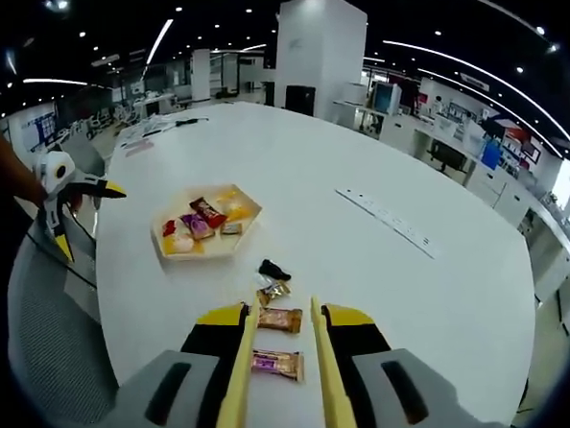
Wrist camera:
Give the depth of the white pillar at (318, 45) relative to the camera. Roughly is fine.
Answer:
About 209 cm from the camera.
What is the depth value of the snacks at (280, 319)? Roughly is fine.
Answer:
Approximately 24 cm.
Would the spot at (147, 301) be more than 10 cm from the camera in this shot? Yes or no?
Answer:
yes
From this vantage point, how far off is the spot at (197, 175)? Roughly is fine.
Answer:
About 54 cm from the camera.
